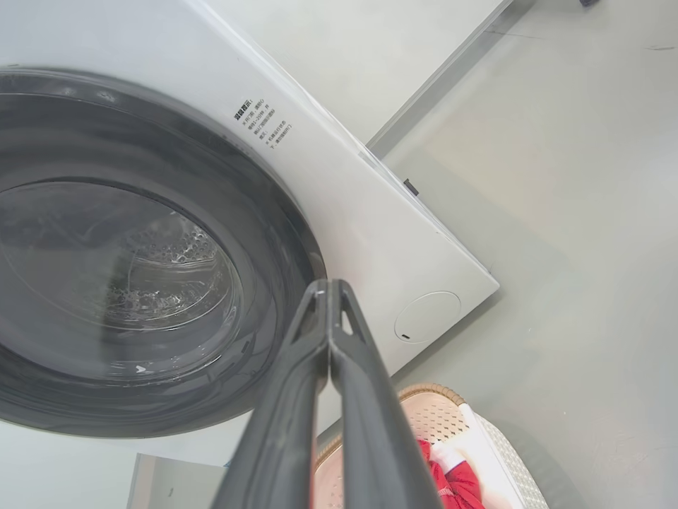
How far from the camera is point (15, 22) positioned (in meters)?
0.27

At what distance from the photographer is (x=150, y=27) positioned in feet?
0.97

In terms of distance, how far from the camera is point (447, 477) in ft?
1.42

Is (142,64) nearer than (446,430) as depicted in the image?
Yes

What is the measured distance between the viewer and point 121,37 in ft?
0.96

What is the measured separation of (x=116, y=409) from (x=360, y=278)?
0.40 m

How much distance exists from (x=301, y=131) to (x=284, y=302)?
0.20 metres

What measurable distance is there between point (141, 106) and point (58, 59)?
7.6 cm

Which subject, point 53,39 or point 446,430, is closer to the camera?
point 53,39

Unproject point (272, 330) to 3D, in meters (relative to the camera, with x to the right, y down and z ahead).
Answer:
(-0.086, 0.099, 0.445)

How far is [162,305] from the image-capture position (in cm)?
46.6

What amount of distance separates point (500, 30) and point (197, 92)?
1.04m

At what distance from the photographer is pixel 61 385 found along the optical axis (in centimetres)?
45.2

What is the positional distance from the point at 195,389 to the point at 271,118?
381 millimetres

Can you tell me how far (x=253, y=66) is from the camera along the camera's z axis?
32.7 cm

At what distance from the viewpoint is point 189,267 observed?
1.439ft

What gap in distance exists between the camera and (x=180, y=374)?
48.4 centimetres

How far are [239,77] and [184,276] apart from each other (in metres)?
0.25

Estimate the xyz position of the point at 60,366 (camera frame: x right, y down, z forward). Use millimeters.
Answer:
(-377, 151, 450)

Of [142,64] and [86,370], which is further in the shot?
[86,370]

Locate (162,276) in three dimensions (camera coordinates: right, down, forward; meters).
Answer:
(-0.234, 0.029, 0.456)
